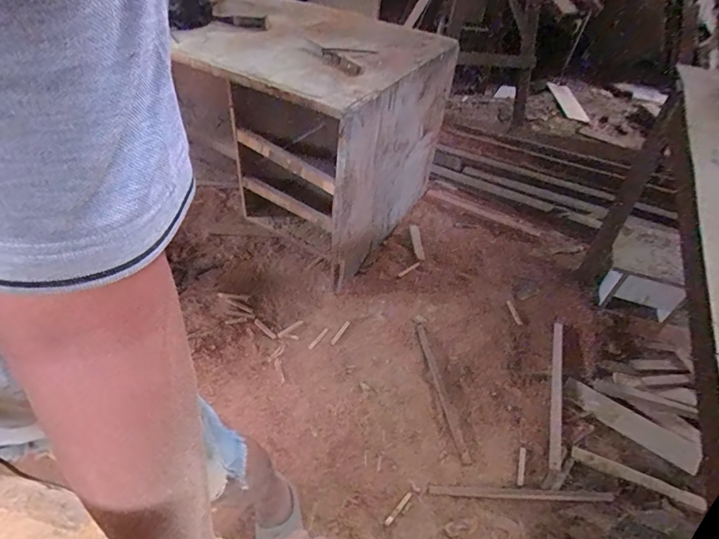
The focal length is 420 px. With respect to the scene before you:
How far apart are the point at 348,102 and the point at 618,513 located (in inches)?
51.80

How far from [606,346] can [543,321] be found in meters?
0.220

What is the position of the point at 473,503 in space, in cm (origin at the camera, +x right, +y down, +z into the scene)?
(30.3, 62.6, 114.3)

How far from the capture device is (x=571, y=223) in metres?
2.060

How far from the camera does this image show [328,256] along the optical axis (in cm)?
154.2

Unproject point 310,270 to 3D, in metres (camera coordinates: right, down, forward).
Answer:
(-0.200, 0.004, 1.716)

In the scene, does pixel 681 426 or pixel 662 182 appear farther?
pixel 662 182

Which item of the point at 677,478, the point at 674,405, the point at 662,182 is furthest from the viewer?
the point at 662,182

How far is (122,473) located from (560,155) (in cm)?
264.3

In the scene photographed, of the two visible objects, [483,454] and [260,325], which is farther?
[260,325]

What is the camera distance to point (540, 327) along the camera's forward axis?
1.590 metres

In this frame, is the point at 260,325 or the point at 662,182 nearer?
the point at 260,325

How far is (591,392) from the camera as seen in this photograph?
140.1 centimetres

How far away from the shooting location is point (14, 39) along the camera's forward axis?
0.137 meters

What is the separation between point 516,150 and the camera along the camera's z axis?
7.925ft

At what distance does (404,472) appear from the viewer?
1183 millimetres

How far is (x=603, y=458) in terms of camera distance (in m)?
1.249

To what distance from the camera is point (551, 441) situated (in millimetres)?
1272

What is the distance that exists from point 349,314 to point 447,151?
1291mm

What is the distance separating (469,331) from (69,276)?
1507 millimetres

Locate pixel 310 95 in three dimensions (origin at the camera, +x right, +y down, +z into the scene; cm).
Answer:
(-13.4, -47.3, 113.7)

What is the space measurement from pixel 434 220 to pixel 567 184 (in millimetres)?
860

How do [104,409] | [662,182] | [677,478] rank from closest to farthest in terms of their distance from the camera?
[104,409]
[677,478]
[662,182]
